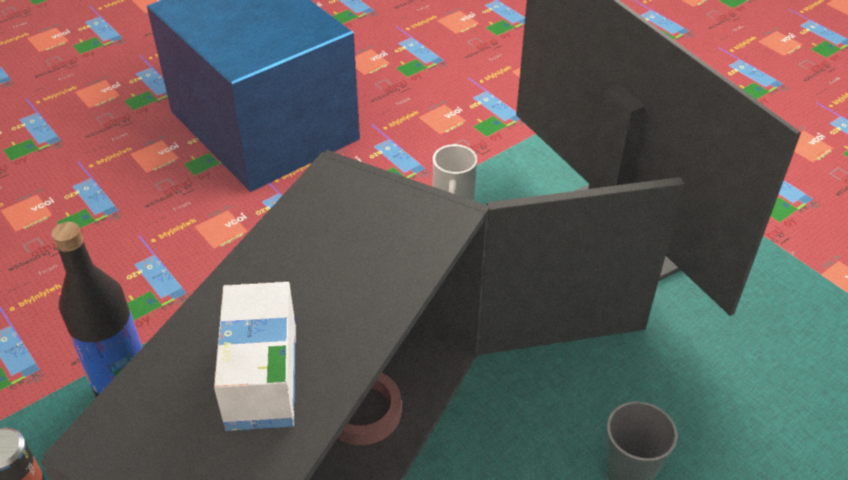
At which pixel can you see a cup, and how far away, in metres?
(638,439), 1.175 metres

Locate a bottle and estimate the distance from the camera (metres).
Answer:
(94, 311), 1.104 metres

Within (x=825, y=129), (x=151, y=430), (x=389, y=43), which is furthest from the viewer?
(x=389, y=43)

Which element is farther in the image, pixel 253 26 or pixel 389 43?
pixel 389 43

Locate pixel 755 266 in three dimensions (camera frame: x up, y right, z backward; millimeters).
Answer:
(-40, 504, -1430)

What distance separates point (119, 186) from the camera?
101.92 inches

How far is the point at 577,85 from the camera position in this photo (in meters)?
1.376

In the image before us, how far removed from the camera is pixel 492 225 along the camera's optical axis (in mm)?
1127

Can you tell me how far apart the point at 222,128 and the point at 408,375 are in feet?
4.696

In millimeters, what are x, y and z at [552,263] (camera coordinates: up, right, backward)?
(-30, 164, -1198)

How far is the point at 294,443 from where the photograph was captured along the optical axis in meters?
0.883

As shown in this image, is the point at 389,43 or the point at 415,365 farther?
the point at 389,43

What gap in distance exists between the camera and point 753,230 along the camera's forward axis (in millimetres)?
1158

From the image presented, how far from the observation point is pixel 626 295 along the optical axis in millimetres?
1274

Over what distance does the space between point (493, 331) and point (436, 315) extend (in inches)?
3.16

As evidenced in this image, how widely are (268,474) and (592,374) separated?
1.861 ft

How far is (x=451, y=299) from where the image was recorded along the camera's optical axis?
1.241 m

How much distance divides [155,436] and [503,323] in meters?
0.527

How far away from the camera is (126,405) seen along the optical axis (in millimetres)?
912
